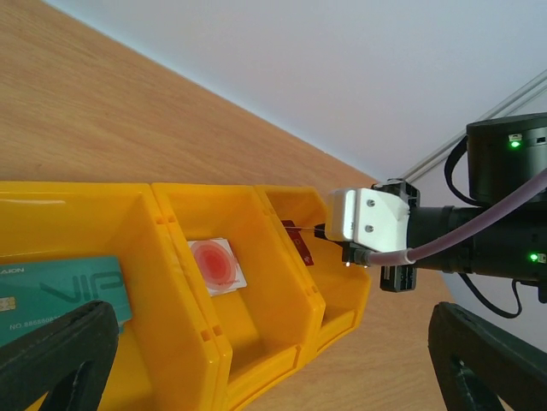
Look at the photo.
[INFO] depth of the spot at (93, 257): 27 cm
[INFO] depth of the spot at (538, 276): 24 cm
[INFO] depth of the spot at (91, 110): 37 cm
